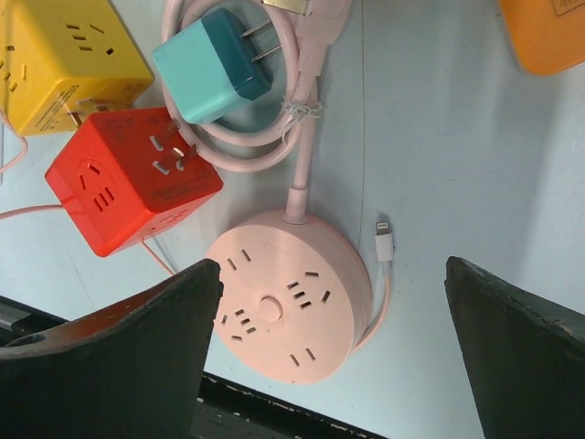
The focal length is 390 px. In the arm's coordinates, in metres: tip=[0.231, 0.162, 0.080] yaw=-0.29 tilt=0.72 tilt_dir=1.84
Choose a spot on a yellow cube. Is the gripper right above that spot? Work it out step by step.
Yellow cube: at (52, 55)
Where the gripper would land: (386, 219)
Gap right in the picture ≈ -0.153 m
Gap up in the picture ≈ 0.082 m
Picture right, in the arm's axes = (cos(yaw), sin(yaw)) = (cos(-0.29), sin(-0.29)) = (0.958, -0.286)
Picture up, in the arm's axes = (-sin(yaw), cos(yaw)) = (0.286, 0.958)
Move = gap right × picture right + gap up × picture up = -0.153 × (0.958, -0.286) + 0.082 × (0.286, 0.958) = (-0.123, 0.122) m
Goal = tip + move = (0.231, 0.162) + (-0.123, 0.122) = (0.108, 0.284) m
Distance to move = √((-0.123)² + 0.122²) = 0.173 m
Lined up (within 0.02 m)? 0.173 ≥ 0.02, so no
